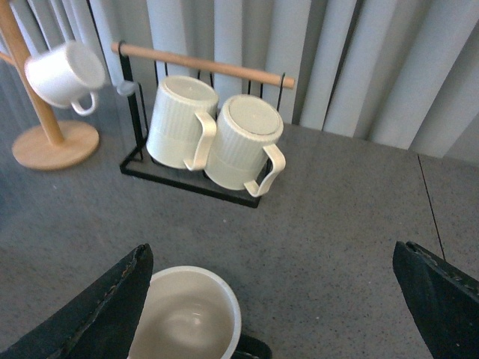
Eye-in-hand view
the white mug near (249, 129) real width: 8.2 centimeters
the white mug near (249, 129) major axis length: 12.1 centimeters
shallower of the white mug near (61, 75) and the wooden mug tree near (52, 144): the white mug
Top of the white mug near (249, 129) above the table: 15.9 centimeters
